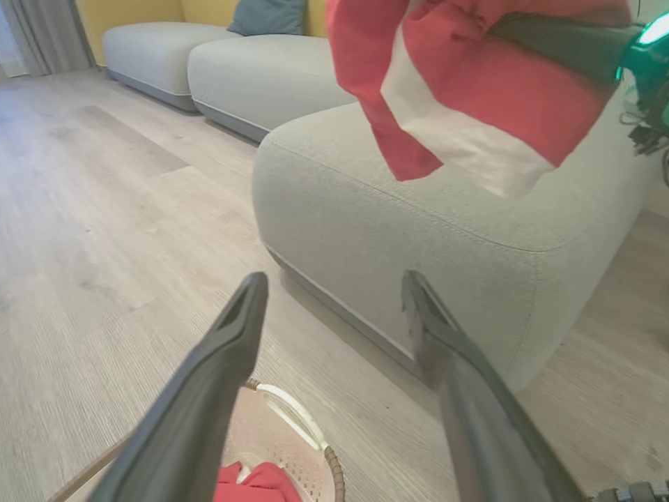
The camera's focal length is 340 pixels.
In this photo, of the spot at pixel (x=635, y=408) and the spot at pixel (x=136, y=329), the more distant one is the spot at pixel (x=136, y=329).
In this photo, of the spot at pixel (x=154, y=141) and the spot at pixel (x=327, y=318), the more distant one is the spot at pixel (x=154, y=141).
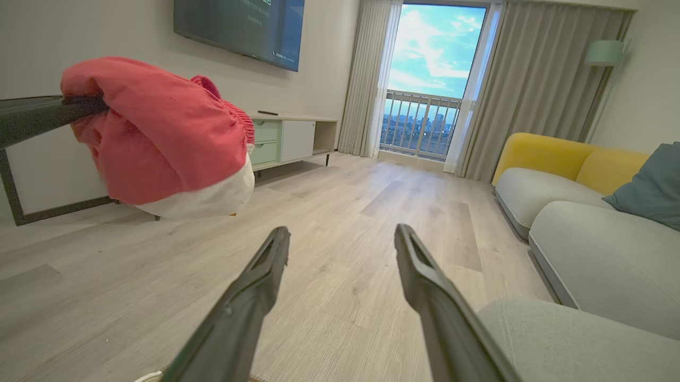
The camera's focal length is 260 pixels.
In this photo, of the spot at pixel (x=556, y=63) and the spot at pixel (x=309, y=200), the more distant one is the spot at pixel (x=556, y=63).
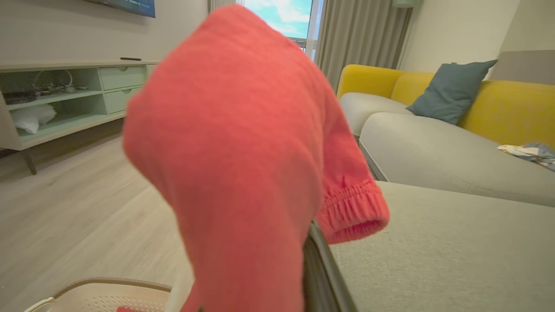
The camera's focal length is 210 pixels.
In this photo, of the spot at pixel (x=520, y=170) and the spot at pixel (x=363, y=23), the more distant one is the spot at pixel (x=363, y=23).
